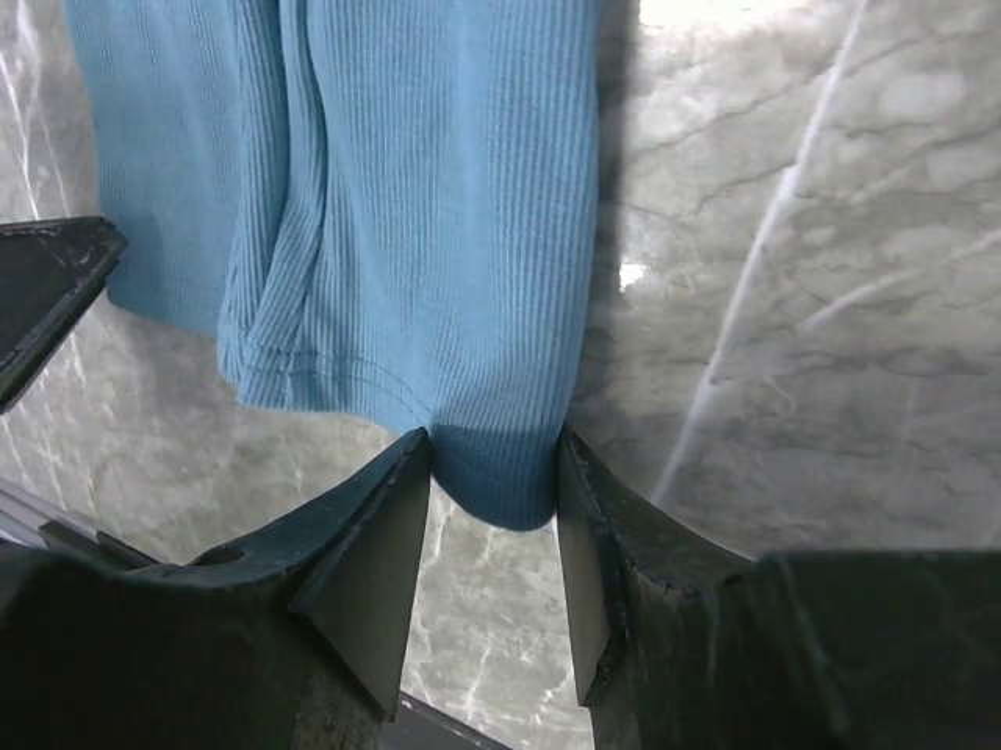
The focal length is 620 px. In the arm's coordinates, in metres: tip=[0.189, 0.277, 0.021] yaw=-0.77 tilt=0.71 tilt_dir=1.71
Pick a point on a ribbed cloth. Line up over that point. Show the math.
Ribbed cloth: pixel (349, 186)
Where the gripper would land: (491, 448)
Error right in the image ≈ -0.044 m
Error up in the image ≈ 0.057 m
Image right, in the arm's axes = (cos(yaw), sin(yaw)) = (cos(-0.77), sin(-0.77)) = (0.718, -0.696)
Image up, in the arm's axes = (-sin(yaw), cos(yaw)) = (0.696, 0.718)
Move = error right × image right + error up × image up = -0.044 × (0.718, -0.696) + 0.057 × (0.696, 0.718) = (0.008, 0.072) m
Goal = tip + move = (0.189, 0.277) + (0.008, 0.072) = (0.197, 0.349) m
Distance to move = √(0.008² + 0.072²) = 0.072 m
Lined up to begin with (within 0.02 m)? 0.072 ≥ 0.02, so no
